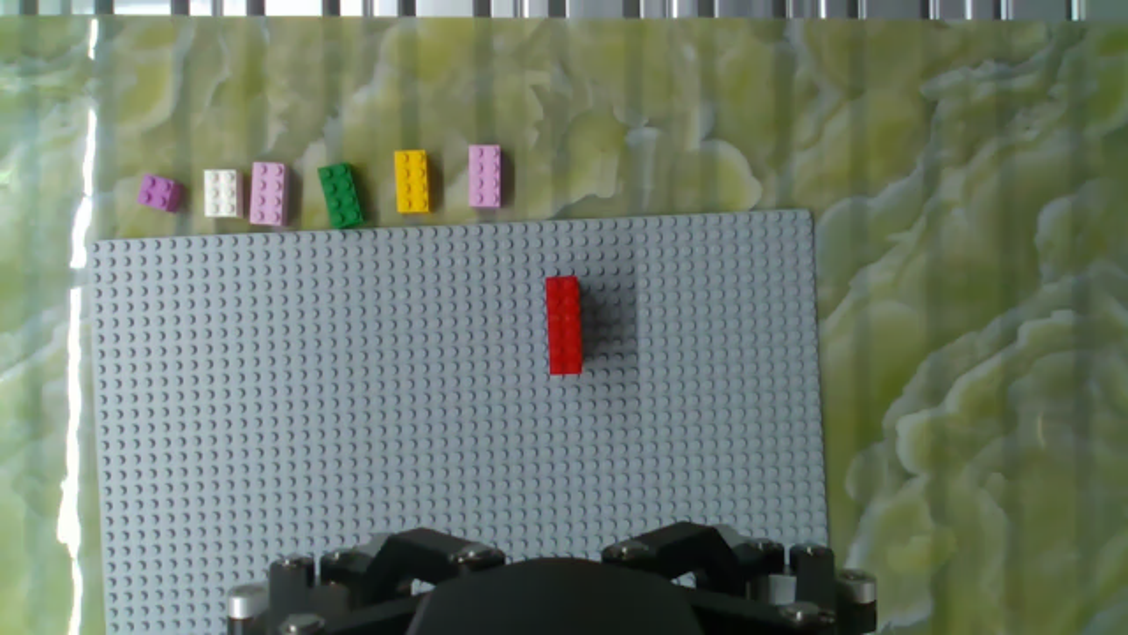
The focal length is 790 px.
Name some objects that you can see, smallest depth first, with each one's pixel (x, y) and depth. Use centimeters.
red lego brick: [563, 302]; 38.0 cm
pink lego brick: [159, 193]; 41.1 cm
pink lego brick: [268, 194]; 41.3 cm
white lego brick: [224, 196]; 41.3 cm
green lego brick: [344, 207]; 41.4 cm
yellow lego brick: [411, 177]; 41.6 cm
pink lego brick: [483, 159]; 41.8 cm
gray lego baseplate: [575, 387]; 42.1 cm

